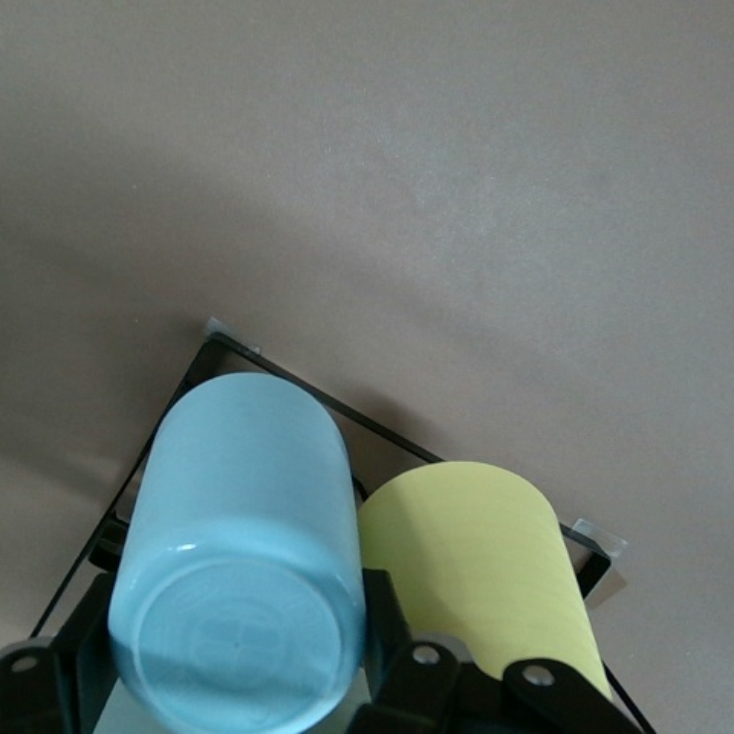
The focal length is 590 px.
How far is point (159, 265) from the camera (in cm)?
26.2
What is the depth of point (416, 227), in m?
0.258
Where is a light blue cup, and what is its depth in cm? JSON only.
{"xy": [237, 620], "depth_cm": 12.6}
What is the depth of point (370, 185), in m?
0.253
